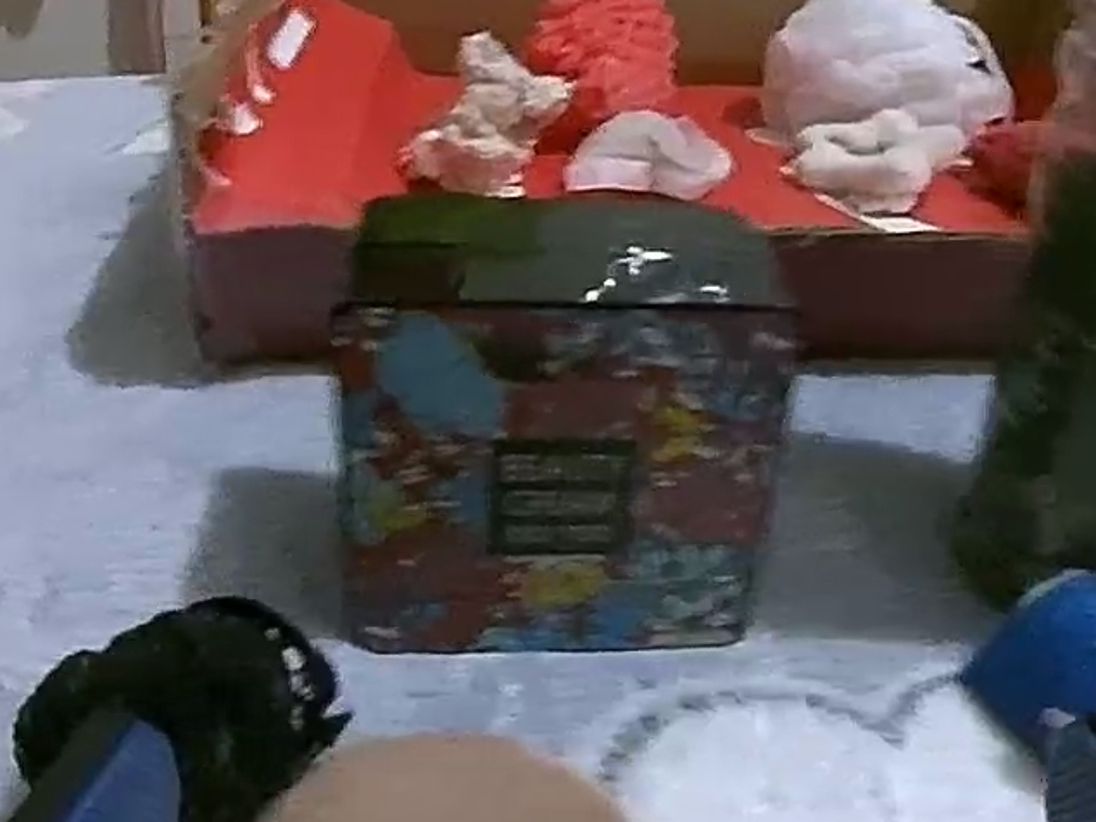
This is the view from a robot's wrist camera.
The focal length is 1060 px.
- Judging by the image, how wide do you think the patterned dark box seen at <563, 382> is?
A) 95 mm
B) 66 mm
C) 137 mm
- B) 66 mm
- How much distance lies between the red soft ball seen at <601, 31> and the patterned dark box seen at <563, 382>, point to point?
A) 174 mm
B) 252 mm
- B) 252 mm
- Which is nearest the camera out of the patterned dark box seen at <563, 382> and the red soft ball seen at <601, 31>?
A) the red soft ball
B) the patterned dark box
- B) the patterned dark box
